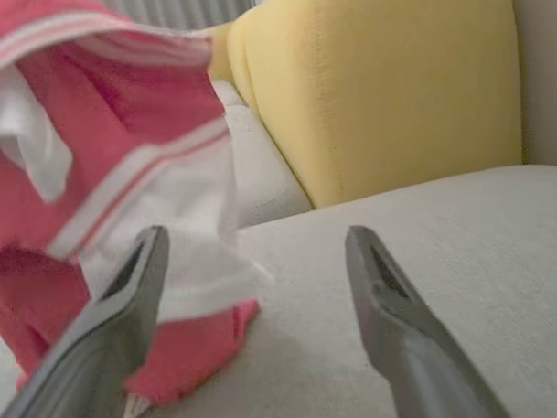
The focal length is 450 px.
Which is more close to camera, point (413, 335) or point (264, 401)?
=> point (413, 335)
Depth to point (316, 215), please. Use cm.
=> 53.0
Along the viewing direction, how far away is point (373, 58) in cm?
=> 61.0
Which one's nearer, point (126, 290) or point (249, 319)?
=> point (126, 290)
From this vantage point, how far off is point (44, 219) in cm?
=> 21.1
